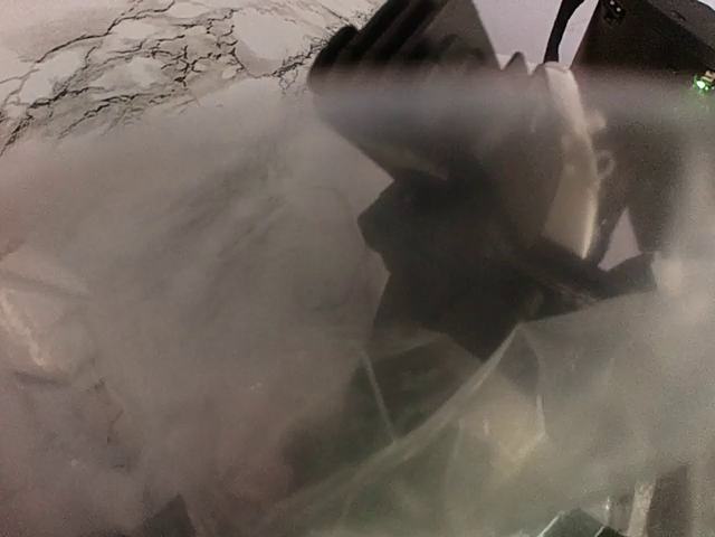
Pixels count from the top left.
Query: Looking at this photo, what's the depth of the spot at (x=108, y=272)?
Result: around 3.8 in
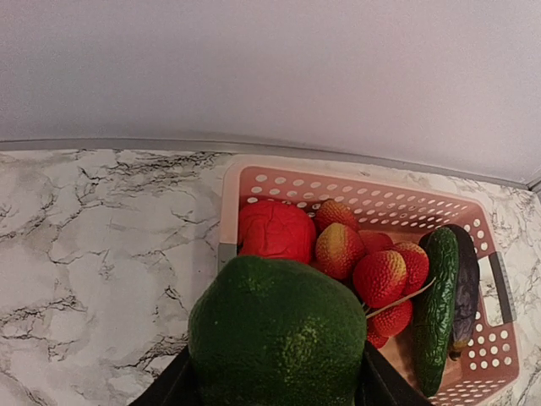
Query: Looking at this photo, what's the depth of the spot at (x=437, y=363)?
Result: around 8.3 in
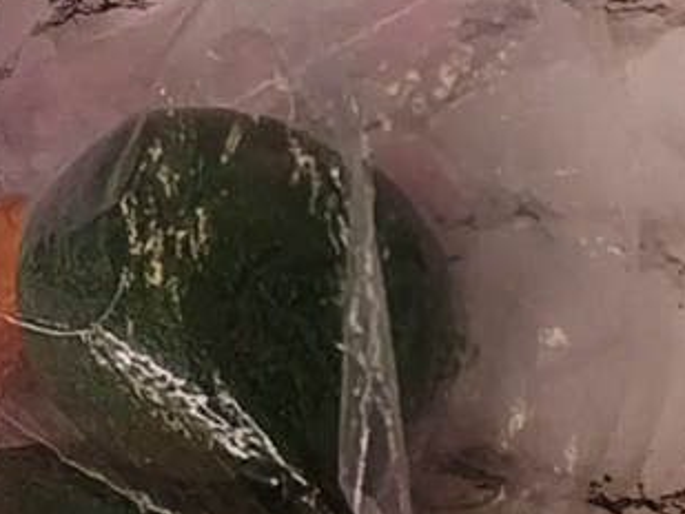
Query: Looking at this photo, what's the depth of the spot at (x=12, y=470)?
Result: around 5.4 in
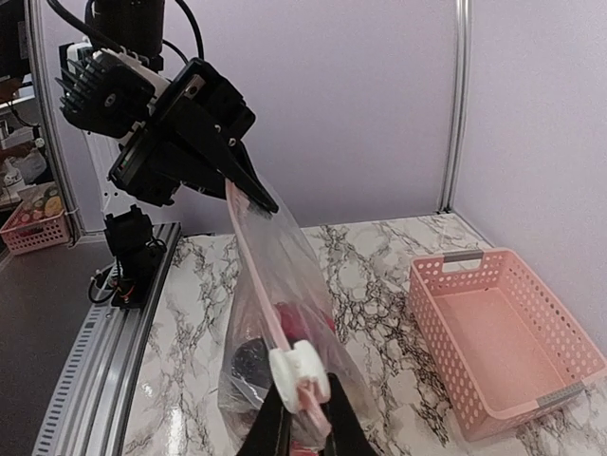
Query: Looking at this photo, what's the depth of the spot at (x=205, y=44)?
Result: around 24.5 in
